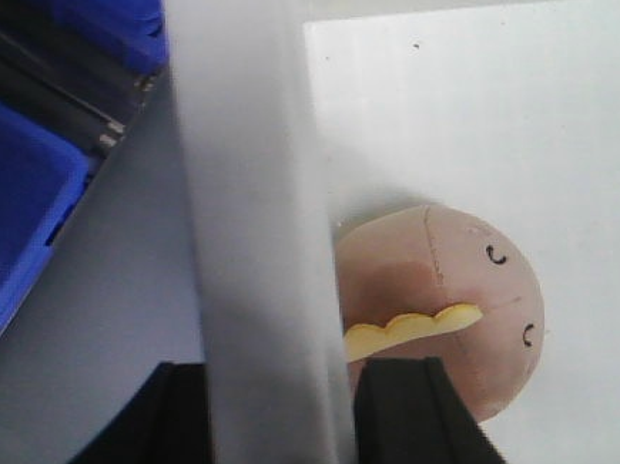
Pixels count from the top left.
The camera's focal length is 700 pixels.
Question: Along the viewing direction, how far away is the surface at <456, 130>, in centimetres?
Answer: 30.3 centimeters.

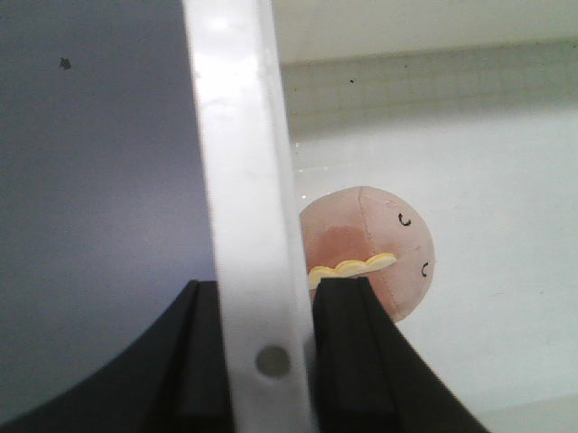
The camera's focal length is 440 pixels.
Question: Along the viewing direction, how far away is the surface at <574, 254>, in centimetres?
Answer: 33.7 centimeters.

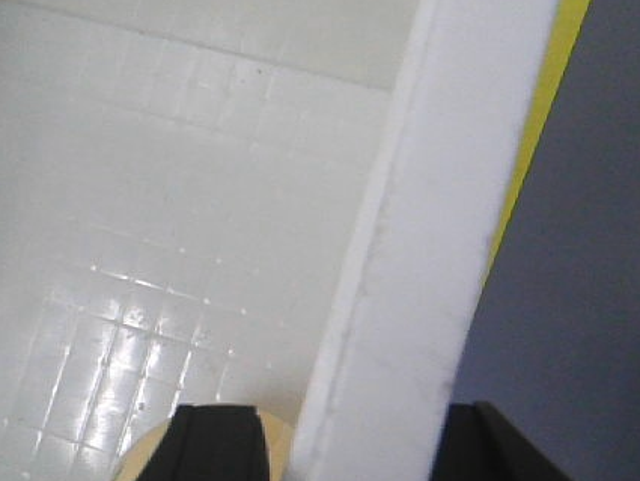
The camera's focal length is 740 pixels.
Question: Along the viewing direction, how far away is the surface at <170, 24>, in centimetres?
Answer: 32.4 centimeters.

